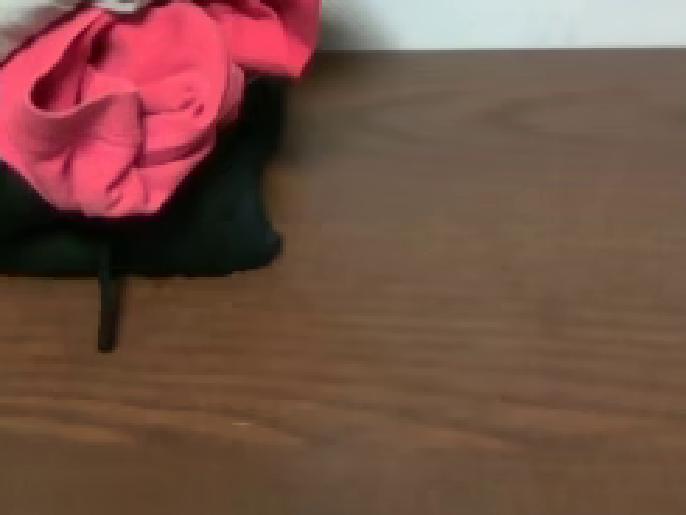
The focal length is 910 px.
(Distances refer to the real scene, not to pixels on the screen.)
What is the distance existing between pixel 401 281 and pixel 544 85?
0.222m

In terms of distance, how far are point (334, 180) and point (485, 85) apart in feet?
0.482

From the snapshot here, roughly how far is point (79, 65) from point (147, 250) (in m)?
0.092

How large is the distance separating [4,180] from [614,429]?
9.92 inches

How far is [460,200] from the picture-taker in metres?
0.456

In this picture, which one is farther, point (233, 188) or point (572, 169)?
point (572, 169)

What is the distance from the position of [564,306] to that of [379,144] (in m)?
0.163

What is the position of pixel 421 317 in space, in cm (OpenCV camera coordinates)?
(3.3, 2.5, 38.4)

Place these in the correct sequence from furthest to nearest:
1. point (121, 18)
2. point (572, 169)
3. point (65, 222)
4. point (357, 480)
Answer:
point (572, 169) > point (65, 222) > point (121, 18) > point (357, 480)

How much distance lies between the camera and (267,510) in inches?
12.05

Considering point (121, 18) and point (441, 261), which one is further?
point (441, 261)

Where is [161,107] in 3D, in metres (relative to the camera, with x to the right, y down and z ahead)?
(-0.071, -0.059, 0.351)

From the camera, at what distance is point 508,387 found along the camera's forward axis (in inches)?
13.72

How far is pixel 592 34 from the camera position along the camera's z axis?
60.0 centimetres

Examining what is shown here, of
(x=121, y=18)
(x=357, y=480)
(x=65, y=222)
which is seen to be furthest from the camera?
(x=65, y=222)

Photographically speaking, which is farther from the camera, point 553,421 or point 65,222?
point 65,222

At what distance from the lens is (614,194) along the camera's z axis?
1.498 feet

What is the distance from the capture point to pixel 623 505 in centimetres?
30.4

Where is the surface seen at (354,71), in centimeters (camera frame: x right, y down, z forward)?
(0.7, -12.2, 58.9)

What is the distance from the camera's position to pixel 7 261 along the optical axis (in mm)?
409

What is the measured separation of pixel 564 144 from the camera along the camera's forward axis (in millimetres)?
502

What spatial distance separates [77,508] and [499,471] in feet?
0.469

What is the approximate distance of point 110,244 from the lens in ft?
1.307
